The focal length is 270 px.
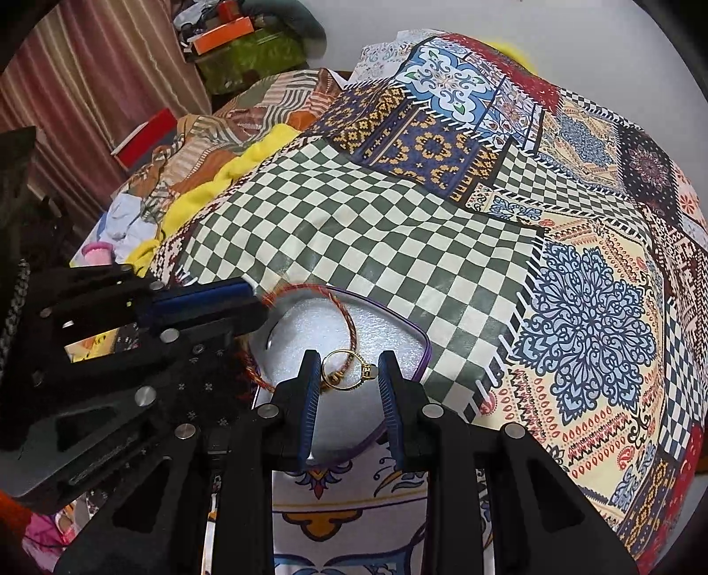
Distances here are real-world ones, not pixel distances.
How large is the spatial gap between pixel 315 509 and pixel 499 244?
20.7cm

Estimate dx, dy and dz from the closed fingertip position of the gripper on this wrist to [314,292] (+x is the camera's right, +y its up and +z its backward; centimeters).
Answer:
(-1.9, 3.7, -3.1)

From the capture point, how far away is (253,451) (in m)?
0.06

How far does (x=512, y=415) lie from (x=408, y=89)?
33.5 centimetres

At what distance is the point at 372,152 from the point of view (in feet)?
0.84

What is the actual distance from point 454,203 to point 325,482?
23.5 centimetres

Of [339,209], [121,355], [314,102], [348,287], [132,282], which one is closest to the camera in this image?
[121,355]

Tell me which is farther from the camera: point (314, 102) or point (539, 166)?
point (314, 102)

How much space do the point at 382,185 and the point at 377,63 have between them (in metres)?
0.27

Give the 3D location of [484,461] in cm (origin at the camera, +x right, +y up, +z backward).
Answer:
(4.0, -4.9, -6.0)

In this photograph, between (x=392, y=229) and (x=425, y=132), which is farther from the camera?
(x=425, y=132)

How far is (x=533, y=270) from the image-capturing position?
5.98 inches

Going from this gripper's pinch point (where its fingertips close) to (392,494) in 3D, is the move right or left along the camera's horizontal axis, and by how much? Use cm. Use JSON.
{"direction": "right", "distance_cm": 2.3}

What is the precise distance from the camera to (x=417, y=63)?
0.25m

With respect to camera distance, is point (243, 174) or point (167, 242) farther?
point (243, 174)

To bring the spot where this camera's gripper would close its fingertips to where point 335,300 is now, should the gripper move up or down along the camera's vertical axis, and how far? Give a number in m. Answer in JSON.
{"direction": "up", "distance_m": 0.032}

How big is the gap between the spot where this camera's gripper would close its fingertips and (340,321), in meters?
0.03

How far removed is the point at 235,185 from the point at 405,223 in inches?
7.58

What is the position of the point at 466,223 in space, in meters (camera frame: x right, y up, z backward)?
(0.098, 0.056, -0.200)

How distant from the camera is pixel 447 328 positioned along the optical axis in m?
0.15

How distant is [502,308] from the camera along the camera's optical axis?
0.15 meters

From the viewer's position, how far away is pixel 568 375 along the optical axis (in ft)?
0.39

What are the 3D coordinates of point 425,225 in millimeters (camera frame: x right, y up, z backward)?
(60, 50, -195)

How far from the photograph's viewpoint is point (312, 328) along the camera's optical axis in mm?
152

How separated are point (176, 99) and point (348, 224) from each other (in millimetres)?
1642

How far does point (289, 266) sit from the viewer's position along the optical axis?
0.616ft

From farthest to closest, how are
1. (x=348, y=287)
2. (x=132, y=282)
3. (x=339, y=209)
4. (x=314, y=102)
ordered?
1. (x=314, y=102)
2. (x=339, y=209)
3. (x=348, y=287)
4. (x=132, y=282)
